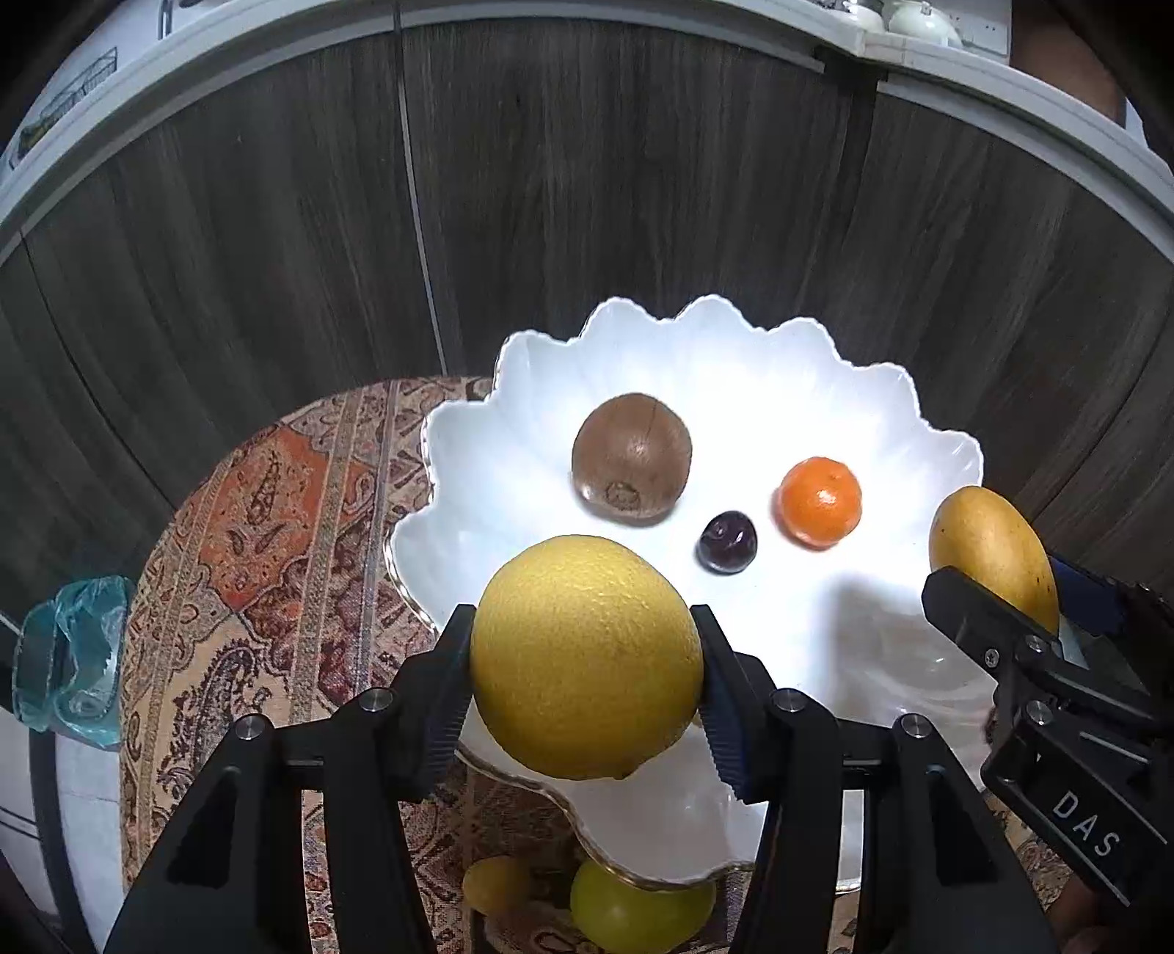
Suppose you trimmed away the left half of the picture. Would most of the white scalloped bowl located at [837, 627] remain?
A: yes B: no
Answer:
A
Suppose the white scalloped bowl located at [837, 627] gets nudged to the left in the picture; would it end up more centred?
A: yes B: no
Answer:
A
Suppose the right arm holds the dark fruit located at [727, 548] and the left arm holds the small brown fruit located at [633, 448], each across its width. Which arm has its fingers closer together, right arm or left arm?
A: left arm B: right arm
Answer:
B
